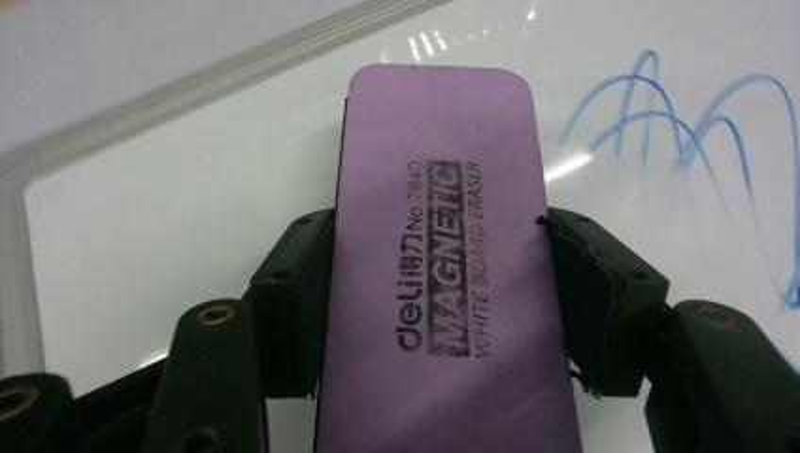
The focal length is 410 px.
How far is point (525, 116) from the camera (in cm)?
9.6
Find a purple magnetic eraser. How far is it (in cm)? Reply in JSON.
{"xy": [446, 380], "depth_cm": 7.4}
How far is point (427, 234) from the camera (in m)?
0.084
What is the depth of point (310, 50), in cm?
15.9
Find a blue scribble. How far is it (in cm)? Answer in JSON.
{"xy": [687, 134], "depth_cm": 13.3}
